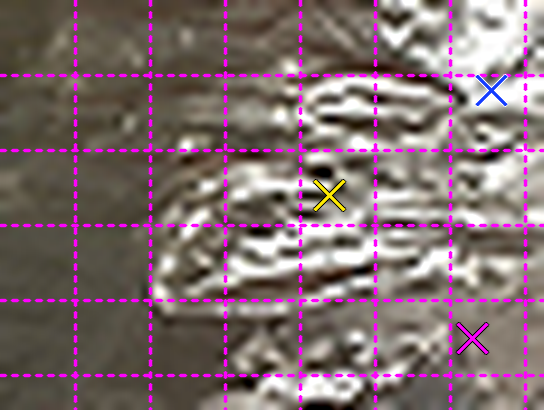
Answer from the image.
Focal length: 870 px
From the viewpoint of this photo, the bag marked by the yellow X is 0.14 m away.
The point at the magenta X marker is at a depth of 0.14 m.
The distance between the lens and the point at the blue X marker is 0.14 m.
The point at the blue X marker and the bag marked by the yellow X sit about 0.03 m from each other.
